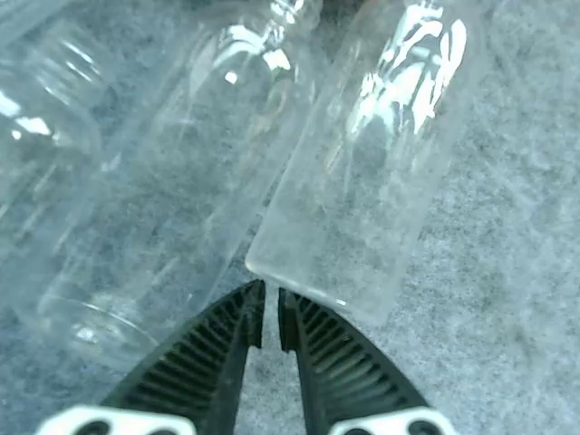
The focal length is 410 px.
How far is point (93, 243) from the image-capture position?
4.80 inches

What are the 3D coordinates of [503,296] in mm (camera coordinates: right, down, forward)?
(72, 28, 145)

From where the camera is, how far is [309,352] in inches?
3.78

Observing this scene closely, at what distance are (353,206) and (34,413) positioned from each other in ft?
0.371

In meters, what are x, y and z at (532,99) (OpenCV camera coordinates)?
(0.086, -0.044, 0.152)

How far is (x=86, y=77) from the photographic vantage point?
125 millimetres

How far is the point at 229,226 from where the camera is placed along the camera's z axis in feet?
0.424

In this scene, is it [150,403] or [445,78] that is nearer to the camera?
[150,403]

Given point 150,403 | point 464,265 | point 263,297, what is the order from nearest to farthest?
point 150,403
point 263,297
point 464,265

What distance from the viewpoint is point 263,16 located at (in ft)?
0.446

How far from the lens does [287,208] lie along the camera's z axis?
0.436 ft

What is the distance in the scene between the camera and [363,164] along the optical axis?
139 millimetres

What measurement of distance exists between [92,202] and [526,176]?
0.484ft

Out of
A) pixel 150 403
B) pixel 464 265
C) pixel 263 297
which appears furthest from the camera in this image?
pixel 464 265

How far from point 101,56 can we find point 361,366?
4.61 inches

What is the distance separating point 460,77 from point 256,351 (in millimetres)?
118

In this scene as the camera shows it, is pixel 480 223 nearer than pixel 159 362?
No

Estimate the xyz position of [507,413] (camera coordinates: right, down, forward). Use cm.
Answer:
(7.2, 6.8, 14.3)

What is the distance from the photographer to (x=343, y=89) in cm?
13.9

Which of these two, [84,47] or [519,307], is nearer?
[84,47]

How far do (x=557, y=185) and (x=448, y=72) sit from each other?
0.192ft

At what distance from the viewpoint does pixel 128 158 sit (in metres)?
0.126

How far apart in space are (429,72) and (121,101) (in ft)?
0.339
